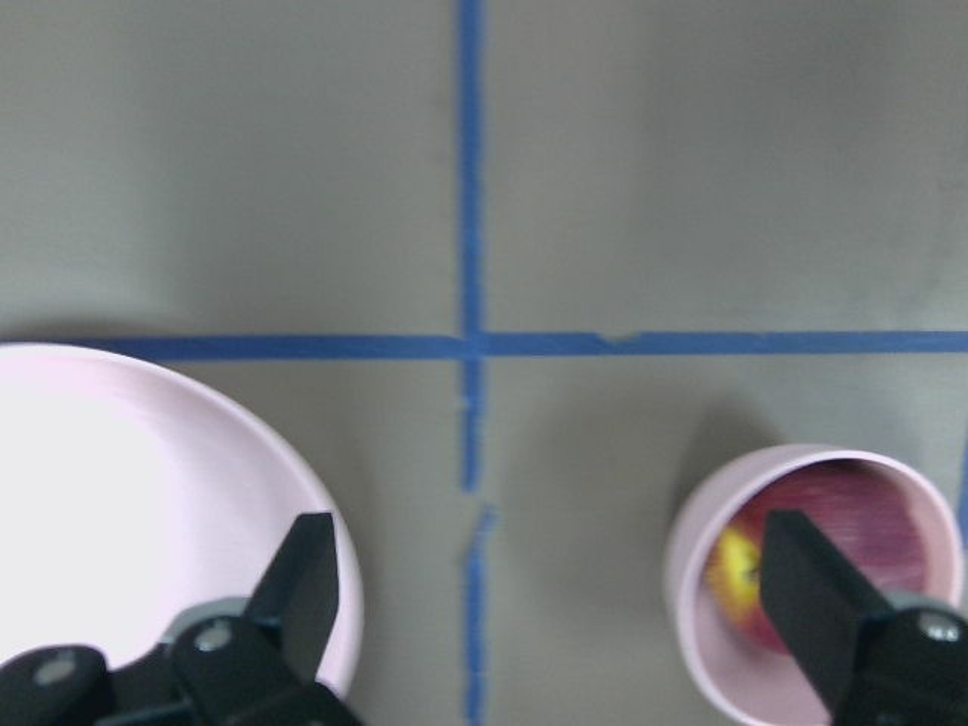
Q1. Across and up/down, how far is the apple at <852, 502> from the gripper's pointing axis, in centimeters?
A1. 12.5 centimetres right, 4.1 centimetres down

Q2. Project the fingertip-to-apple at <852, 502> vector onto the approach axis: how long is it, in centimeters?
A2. 11.4 centimetres

